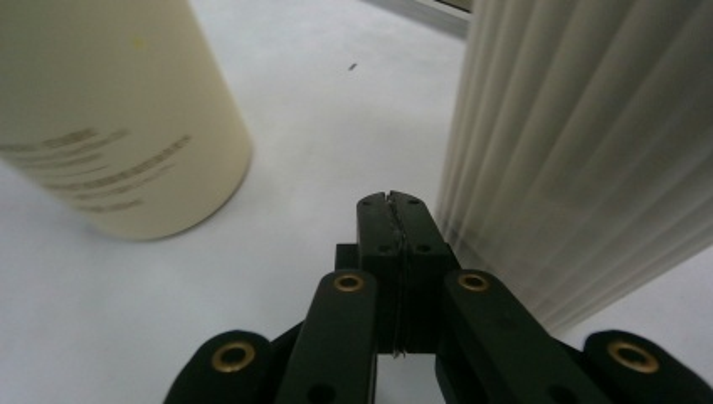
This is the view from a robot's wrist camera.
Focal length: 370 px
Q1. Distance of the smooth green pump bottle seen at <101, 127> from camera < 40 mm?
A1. no

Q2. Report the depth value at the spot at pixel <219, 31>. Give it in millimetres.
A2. about 232 mm

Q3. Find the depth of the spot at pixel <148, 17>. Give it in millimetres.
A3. about 99 mm

